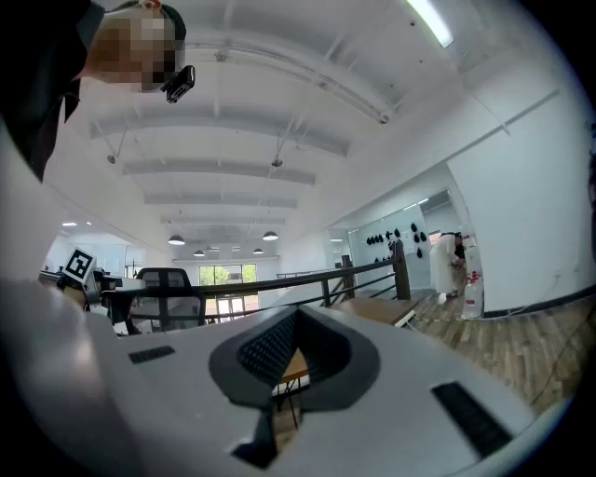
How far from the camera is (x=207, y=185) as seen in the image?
369.9 cm

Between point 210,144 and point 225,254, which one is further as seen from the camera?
point 225,254

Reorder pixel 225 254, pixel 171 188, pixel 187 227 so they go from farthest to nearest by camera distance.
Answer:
pixel 225 254, pixel 187 227, pixel 171 188

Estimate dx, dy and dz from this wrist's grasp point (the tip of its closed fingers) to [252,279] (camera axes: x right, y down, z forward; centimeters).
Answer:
(-223.2, 214.1, 651.2)

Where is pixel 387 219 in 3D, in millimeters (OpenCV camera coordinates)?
(2943, -511, 4104)

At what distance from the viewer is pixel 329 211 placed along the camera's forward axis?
3.826 meters

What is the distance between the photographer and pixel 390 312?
2.257 feet

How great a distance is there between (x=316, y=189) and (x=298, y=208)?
50.71 inches

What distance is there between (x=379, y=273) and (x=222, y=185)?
19.171ft

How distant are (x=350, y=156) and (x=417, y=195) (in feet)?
7.078

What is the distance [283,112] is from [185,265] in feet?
24.150

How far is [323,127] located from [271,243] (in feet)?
19.810

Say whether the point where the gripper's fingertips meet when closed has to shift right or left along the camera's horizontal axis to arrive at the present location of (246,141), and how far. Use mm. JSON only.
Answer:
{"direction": "left", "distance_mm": 1122}

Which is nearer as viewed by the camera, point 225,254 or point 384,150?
point 384,150

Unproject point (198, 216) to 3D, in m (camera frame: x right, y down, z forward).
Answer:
(-4.023, -0.749, 4.980)

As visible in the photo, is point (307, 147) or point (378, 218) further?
point (378, 218)

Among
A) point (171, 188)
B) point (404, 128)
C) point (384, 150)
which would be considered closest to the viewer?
point (404, 128)

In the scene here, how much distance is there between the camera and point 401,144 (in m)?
1.856

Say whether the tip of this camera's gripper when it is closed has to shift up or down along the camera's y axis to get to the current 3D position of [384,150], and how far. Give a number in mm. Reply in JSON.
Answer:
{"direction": "up", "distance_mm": 1673}

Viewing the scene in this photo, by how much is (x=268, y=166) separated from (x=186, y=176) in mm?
2333

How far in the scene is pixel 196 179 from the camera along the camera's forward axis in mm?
3314

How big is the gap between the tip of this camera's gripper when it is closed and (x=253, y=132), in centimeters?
296.7

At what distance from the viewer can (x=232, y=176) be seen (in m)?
3.566

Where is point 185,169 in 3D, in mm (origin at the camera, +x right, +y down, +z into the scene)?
(-2845, -1676, 2800)

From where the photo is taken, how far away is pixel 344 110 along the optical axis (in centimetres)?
203.5

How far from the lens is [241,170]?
3430 mm

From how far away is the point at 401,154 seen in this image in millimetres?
1889
